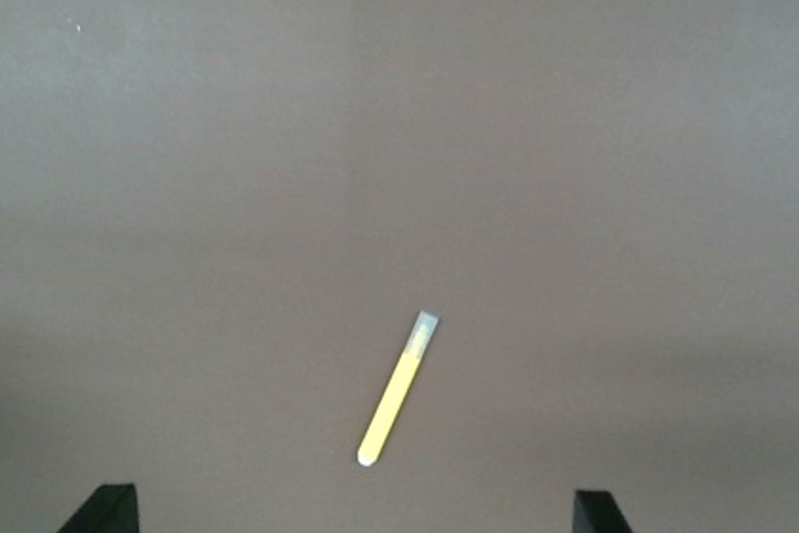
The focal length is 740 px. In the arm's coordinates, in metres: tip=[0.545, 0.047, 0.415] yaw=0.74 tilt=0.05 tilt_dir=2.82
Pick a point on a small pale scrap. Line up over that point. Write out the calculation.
Small pale scrap: pixel (427, 324)
Where the gripper would land: (405, 272)
Offset right in the picture ~ 0.017 m
Offset up in the picture ~ -0.042 m
Picture right, in the arm's axes = (cos(yaw), sin(yaw)) = (cos(0.74), sin(0.74)) = (0.738, 0.674)
Picture up, in the arm's axes = (-sin(yaw), cos(yaw)) = (-0.674, 0.738)
Move = offset right * picture right + offset up * picture up = 0.017 * (0.738, 0.674) + (-0.042) * (-0.674, 0.738) = (0.041, -0.020) m
New position = tip + move = (0.545, 0.047) + (0.041, -0.020) = (0.586, 0.027) m
Distance to move = sqrt(0.041**2 + (-0.020)**2) = 0.046 m
Already lined up (within 0.02 m)? 0.046 >= 0.02, so no
